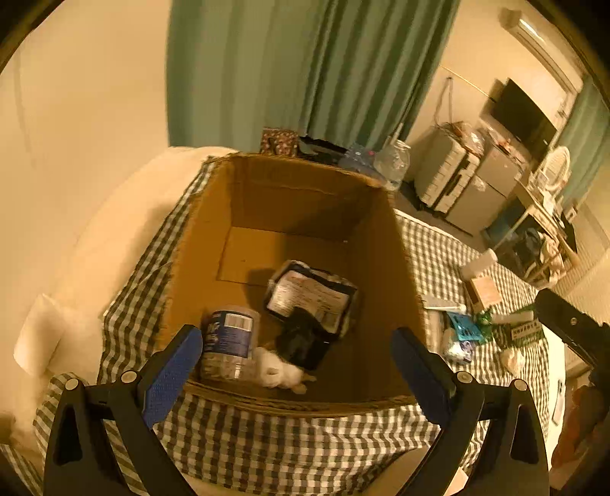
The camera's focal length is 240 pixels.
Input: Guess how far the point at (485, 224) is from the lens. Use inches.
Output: 59.4
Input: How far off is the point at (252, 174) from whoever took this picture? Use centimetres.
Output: 29.5
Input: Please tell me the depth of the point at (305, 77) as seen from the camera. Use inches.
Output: 55.6
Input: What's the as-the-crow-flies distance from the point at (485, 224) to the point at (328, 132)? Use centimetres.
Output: 161.7
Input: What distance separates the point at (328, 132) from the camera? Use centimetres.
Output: 185.9
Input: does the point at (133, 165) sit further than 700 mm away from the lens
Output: no
